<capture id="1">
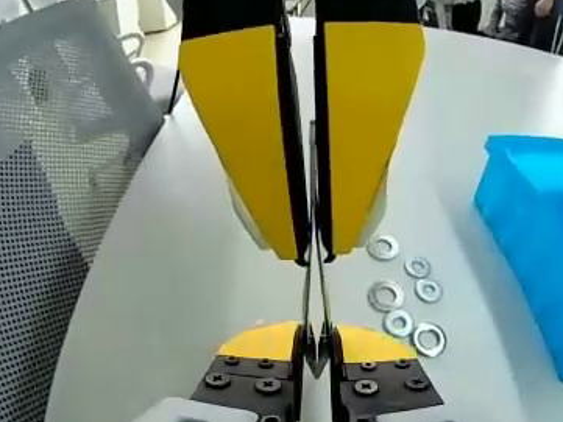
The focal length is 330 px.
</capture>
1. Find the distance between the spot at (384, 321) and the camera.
155 millimeters.
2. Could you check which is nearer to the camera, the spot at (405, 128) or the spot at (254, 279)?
The spot at (254, 279).
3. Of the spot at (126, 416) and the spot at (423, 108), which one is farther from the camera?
The spot at (423, 108).
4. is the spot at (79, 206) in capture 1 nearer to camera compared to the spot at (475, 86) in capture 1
Yes.
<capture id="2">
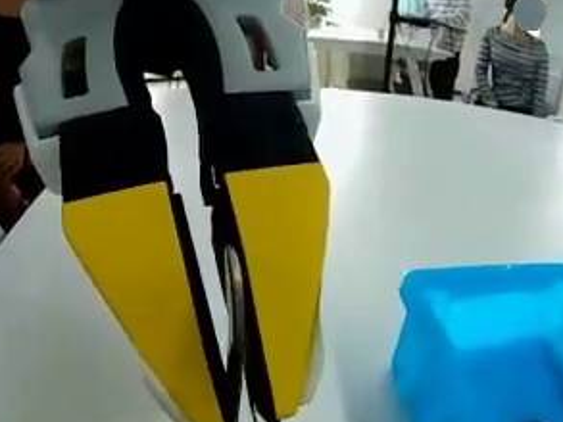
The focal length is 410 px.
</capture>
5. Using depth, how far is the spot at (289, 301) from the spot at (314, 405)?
118 millimeters.
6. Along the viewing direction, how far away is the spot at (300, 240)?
75 millimeters.
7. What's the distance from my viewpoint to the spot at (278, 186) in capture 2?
78 millimeters.
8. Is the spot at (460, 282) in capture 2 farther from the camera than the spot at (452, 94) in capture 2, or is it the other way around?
The spot at (452, 94) in capture 2.
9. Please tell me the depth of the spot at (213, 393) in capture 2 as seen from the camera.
59 millimeters.
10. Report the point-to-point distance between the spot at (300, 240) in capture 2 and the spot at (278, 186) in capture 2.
11 millimeters.
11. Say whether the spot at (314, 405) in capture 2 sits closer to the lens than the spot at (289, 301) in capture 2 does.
No.
